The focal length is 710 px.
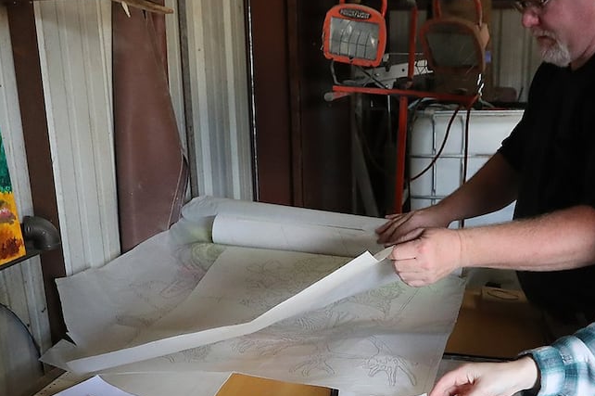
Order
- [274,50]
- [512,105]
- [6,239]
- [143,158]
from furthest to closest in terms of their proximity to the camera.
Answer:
[512,105] → [274,50] → [143,158] → [6,239]

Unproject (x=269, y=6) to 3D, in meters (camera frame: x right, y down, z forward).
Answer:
(-0.09, -0.64, 2.52)

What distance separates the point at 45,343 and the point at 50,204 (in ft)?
0.80

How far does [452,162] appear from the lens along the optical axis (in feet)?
9.70

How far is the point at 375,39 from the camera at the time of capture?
235 centimetres

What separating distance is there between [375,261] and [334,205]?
2.34 metres

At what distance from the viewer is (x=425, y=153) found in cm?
299

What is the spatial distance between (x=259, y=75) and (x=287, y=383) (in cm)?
159

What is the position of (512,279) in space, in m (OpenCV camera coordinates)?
(0.53, 0.20, 1.71)

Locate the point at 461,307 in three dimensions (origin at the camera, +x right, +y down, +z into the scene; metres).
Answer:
(0.34, 0.23, 1.43)

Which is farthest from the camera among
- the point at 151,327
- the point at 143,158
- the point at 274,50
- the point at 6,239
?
the point at 274,50

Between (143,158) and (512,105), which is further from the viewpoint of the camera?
(512,105)

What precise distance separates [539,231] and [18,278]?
2.92 ft

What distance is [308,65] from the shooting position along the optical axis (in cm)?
287

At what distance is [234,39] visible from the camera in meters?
2.28

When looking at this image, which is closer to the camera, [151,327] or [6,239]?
[6,239]

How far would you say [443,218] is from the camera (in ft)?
5.24

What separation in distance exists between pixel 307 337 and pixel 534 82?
89 cm

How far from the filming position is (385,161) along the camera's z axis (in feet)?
13.9

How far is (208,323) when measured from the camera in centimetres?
120

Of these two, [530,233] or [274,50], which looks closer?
[530,233]

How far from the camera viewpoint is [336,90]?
2616 mm

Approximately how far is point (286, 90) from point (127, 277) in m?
1.38
